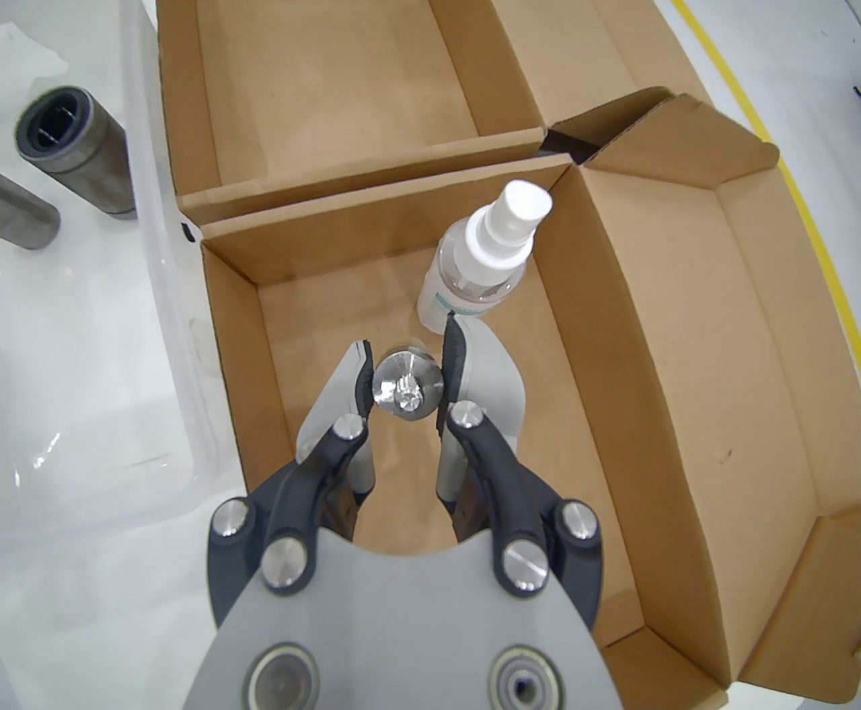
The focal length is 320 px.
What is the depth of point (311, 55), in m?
0.254
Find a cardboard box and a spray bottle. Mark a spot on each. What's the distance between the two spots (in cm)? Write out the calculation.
Cardboard box: at (672, 377), depth ≈ 17.6 cm
Spray bottle: at (481, 269), depth ≈ 12.2 cm
Difference across the image ≈ 13.2 cm
Depth difference = 17.6 − 12.2 = 5.4 cm
Total distance = √(difference across the image² + depth difference²) = √(13.2² + 5.4²) = 14.3 cm
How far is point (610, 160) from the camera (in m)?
0.185
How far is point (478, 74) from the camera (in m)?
0.232
